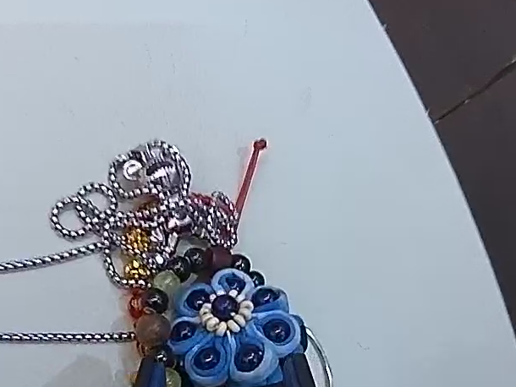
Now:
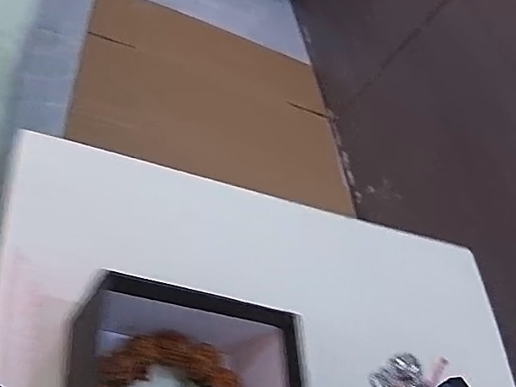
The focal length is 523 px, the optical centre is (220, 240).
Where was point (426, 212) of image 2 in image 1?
out of view
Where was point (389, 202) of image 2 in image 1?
out of view
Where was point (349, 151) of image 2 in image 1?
out of view
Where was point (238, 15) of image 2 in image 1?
out of view
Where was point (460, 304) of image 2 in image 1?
[313, 36]
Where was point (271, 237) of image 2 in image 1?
out of view
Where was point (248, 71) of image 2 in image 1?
out of view
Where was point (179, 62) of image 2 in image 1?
out of view
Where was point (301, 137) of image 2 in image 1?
out of view
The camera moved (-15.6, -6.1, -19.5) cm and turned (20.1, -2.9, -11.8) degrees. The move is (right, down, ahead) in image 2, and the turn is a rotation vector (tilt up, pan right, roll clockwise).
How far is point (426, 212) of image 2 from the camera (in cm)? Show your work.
In image 1: out of view, so can't triangulate
Estimated depth ≈ 102.8 cm
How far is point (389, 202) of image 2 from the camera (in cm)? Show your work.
In image 1: out of view, so can't triangulate
Estimated depth ≈ 113.7 cm
